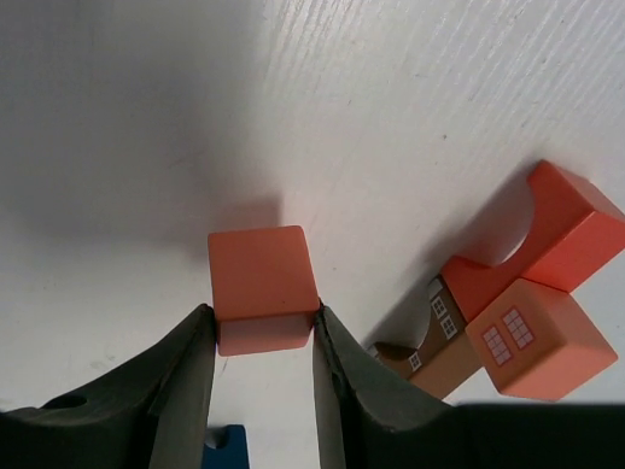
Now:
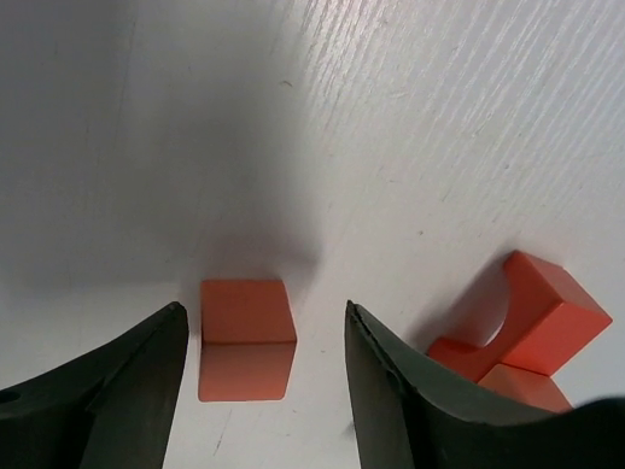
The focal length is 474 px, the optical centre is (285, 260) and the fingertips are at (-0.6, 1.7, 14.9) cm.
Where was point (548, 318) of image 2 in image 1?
[570, 234]
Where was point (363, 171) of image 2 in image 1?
[387, 63]
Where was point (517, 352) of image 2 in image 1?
[537, 267]
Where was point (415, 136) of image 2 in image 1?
[447, 20]
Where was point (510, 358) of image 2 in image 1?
[531, 273]
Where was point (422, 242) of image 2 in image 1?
[445, 148]
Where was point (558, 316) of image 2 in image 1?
[581, 232]
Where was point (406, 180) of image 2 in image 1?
[433, 74]
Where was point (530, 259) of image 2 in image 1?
[556, 171]
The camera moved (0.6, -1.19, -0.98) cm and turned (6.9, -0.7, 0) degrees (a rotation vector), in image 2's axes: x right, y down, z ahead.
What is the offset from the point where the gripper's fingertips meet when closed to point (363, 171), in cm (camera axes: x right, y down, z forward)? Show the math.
Match in image 1: (387, 63)
Lens distortion: small
Without the rotation = (387, 63) rotated by (-6.9, 0.7, 0) degrees = (389, 127)
Shift in y = 127 − 171 = -44 px
Pixels from centre = 127 − 260 = -133 px
Depth = (focal length × move down − pixels from centre × move ahead) / shift = (474 × (-1.19) − (-133) × (-0.98)) / (-44) = (-564.06 − 130.34) / (-44) = -694.4 / (-44) = 15.8 cm
Right of the camera = (x − centre x) × depth / focal length = (363 − 285) × 15.8 / 474 = 2.6 cm
Down from the camera = (y − centre y) × depth / focal length = (171 − 260) × 15.8 / 474 = -3.0 cm
Offset = (right, down, depth) − fingertips = (2.6, -3.0, 15.8) − (-0.6, 1.7, 14.9) = (3.2, -4.7, 0.9) cm
Between the fingers? no
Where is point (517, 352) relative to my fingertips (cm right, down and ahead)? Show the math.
Match in image 1: (537, 267)
Lens distortion: small
Without the rotation = (537, 267) rotated by (-6.9, 0.7, 0) degrees = (547, 325)
Shift in x = 547 − 517 = 30 px
Pixels from centre = 547 − 285 = 262 px
Depth = (focal length × move right − pixels from centre × move ahead) / shift = (474 × 0.6 − 262 × (-0.98)) / 30 = (284.4 − (-256.76)) / 30 = 541.16 / 30 = 18.0 cm
Right of the camera = (x − centre x) × depth / focal length = (517 − 285) × 18.0 / 474 = 8.8 cm
Down from the camera = (y − centre y) × depth / focal length = (352 − 260) × 18.0 / 474 = 3.5 cm
Offset = (right, down, depth) − fingertips = (8.8, 3.5, 18.0) − (-0.6, 1.7, 14.9) = (9.4, 1.8, 3.1) cm
Between the fingers? no
